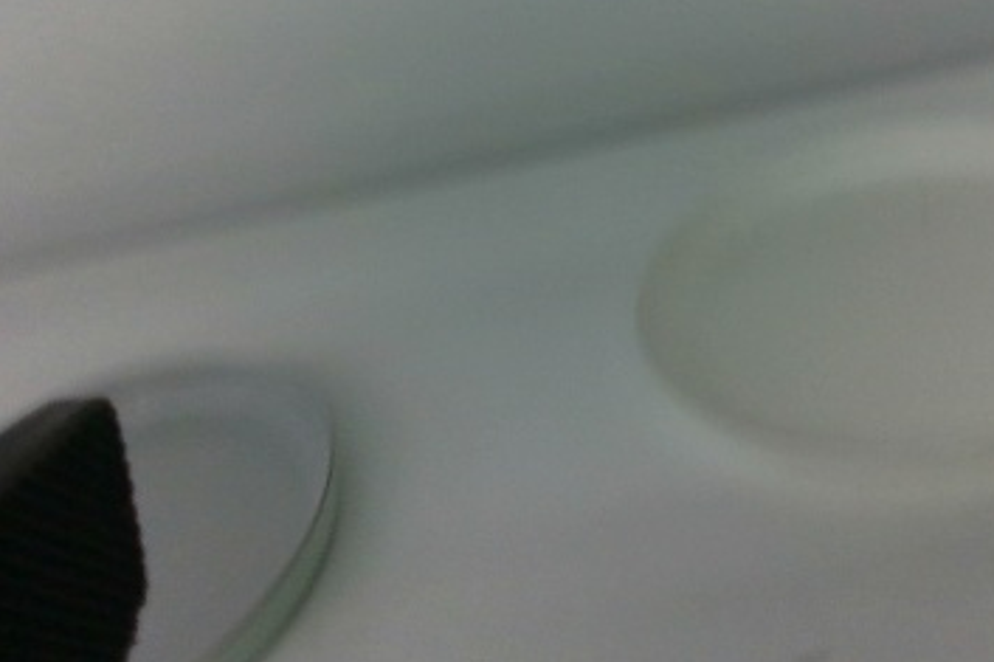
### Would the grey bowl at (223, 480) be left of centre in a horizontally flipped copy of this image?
No.

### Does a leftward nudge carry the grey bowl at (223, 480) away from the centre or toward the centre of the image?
Away from the centre.

